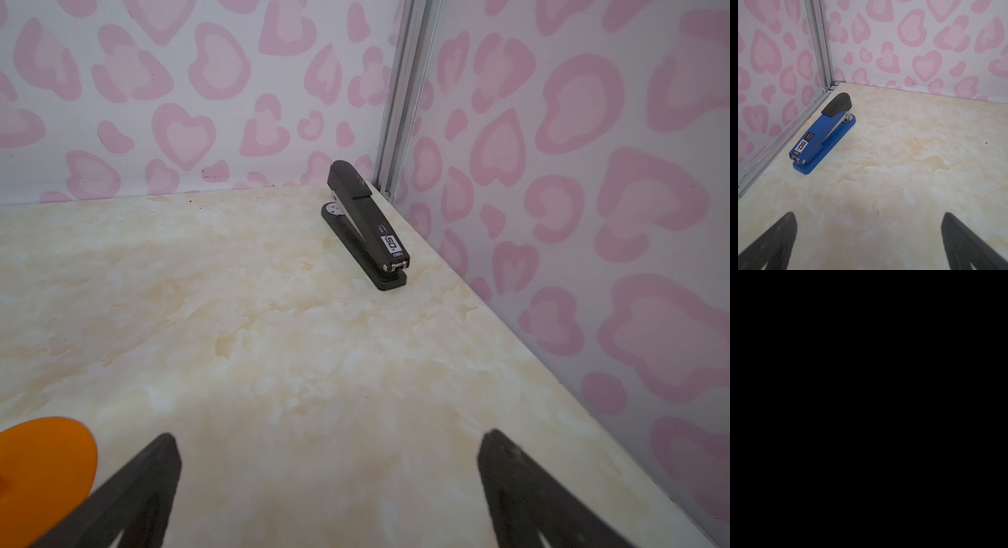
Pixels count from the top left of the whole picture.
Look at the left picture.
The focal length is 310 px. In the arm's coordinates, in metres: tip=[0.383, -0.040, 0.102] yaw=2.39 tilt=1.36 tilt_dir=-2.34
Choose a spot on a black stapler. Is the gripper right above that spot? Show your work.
Black stapler: at (369, 227)
Where the gripper would land: (310, 541)
Gap right in the picture ~ 0.049 m
Gap up in the picture ~ 0.218 m
Picture right, in the arm's axes = (cos(yaw), sin(yaw)) = (cos(2.39), sin(2.39)) = (-0.731, 0.683)
Picture up, in the arm's axes = (-sin(yaw), cos(yaw)) = (-0.683, -0.731)
Move = gap right * picture right + gap up * picture up = 0.049 * (-0.731, 0.683) + 0.218 * (-0.683, -0.731) = (-0.185, -0.126) m
Goal = tip + move = (0.383, -0.040) + (-0.185, -0.126) = (0.198, -0.166) m
Distance to move = sqrt((-0.185)**2 + (-0.126)**2) = 0.224 m
Lined up (within 0.02 m)? 0.224 >= 0.02, so no
